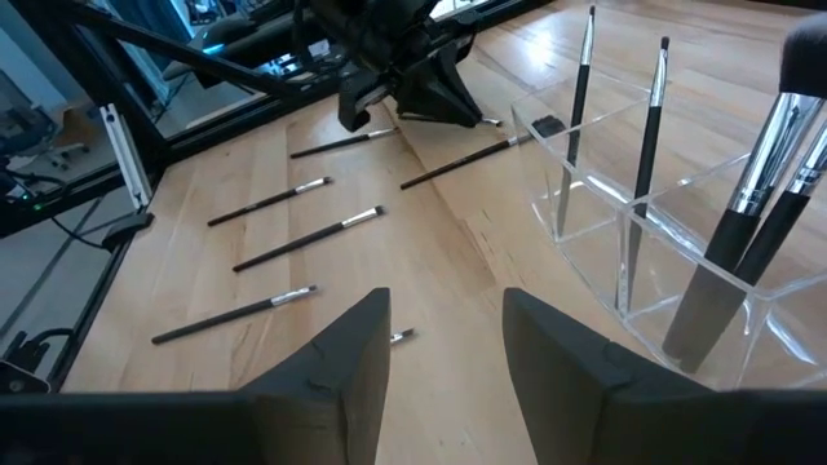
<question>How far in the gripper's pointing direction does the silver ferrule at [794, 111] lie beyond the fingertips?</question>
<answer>approx. 0.065 meters</answer>
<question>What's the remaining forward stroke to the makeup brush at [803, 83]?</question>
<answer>approx. 0.065 meters</answer>
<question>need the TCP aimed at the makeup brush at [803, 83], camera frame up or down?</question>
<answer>up</answer>
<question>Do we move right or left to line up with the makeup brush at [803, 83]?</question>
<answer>right</answer>
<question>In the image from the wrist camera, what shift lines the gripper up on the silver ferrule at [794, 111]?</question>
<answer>right: 0.132 meters, up: 0.045 meters</answer>
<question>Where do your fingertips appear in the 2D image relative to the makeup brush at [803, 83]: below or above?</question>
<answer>below</answer>
